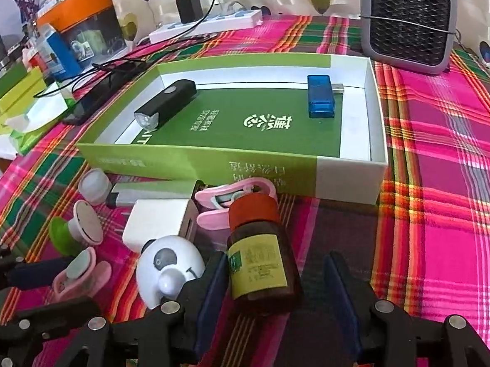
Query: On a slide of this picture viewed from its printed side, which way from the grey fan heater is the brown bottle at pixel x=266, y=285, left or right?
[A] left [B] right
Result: A
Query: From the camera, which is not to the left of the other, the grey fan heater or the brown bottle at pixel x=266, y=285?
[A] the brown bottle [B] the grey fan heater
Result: B
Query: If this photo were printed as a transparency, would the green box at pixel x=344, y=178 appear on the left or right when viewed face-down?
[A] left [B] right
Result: A
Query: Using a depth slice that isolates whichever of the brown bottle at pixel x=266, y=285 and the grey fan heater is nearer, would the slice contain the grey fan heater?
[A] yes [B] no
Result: B
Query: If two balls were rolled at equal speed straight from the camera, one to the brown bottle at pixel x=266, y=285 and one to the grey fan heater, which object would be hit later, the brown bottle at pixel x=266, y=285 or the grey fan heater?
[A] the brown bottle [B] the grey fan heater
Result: B
